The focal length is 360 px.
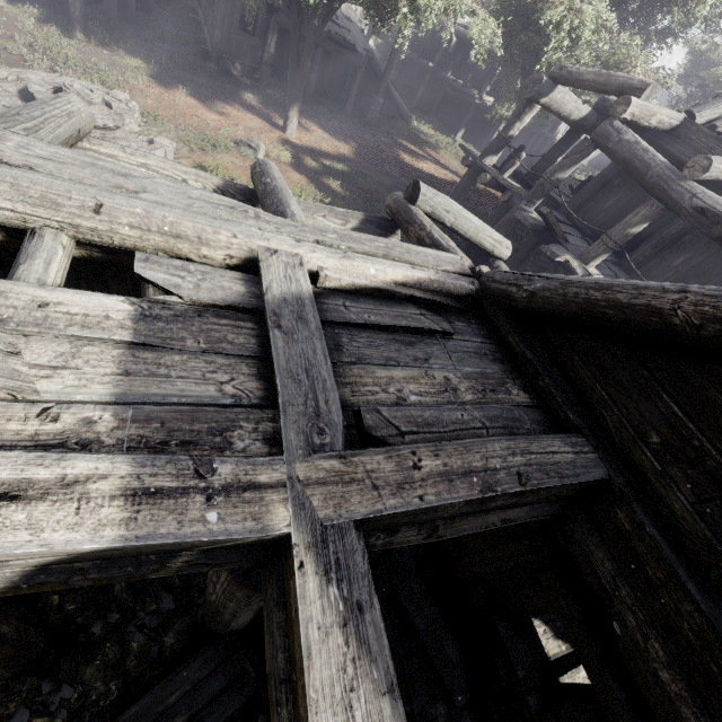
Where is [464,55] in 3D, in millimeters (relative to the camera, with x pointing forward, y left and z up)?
(24891, -7117, 21040)

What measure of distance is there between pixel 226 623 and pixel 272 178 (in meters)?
4.88

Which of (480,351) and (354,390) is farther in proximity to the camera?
(480,351)

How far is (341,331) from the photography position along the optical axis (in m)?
2.98

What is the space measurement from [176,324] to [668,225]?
11227mm

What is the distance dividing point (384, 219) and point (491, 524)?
4973 mm

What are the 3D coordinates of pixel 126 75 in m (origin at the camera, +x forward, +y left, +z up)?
(12.34, 8.00, 9.77)

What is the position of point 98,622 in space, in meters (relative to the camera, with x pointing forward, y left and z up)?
(4.25, 3.09, -3.07)

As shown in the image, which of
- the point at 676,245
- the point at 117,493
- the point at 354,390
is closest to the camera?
the point at 117,493

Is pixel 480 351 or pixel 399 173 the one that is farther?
pixel 399 173

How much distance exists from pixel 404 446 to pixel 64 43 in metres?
18.1

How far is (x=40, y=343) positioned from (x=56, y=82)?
11544mm

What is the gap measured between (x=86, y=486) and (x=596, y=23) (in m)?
15.6

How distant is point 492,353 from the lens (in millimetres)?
3639

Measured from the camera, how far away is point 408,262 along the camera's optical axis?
3832 mm

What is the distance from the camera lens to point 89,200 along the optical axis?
249 cm

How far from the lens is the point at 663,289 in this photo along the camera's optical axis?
252 centimetres

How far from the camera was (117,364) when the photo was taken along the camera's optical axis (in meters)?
2.04

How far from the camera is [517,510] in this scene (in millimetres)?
2777

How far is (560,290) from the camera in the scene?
3.18m

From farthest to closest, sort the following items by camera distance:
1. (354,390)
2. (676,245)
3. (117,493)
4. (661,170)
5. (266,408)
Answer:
(676,245)
(661,170)
(354,390)
(266,408)
(117,493)

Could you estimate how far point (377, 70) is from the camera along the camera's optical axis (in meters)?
20.2

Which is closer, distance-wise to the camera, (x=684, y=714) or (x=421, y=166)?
(x=684, y=714)
